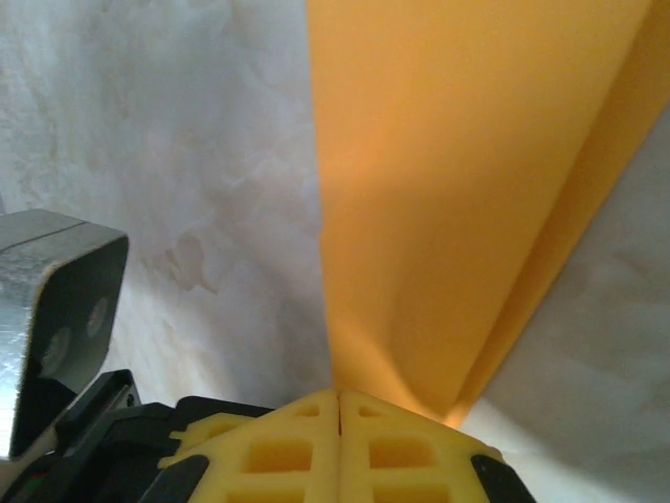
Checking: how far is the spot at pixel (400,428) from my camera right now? Depth: 73 mm.
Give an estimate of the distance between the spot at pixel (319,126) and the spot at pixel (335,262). Roughly 37 mm.
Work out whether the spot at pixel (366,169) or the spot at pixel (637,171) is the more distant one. The spot at pixel (366,169), by depth.
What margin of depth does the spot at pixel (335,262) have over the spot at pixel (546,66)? The spot at pixel (335,262) sits 48 mm further back.
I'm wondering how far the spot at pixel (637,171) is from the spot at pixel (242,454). The distance is about 77 mm.
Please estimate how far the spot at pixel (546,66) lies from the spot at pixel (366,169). Looks like 44 mm.
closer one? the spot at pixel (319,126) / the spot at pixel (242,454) Going with the spot at pixel (242,454).
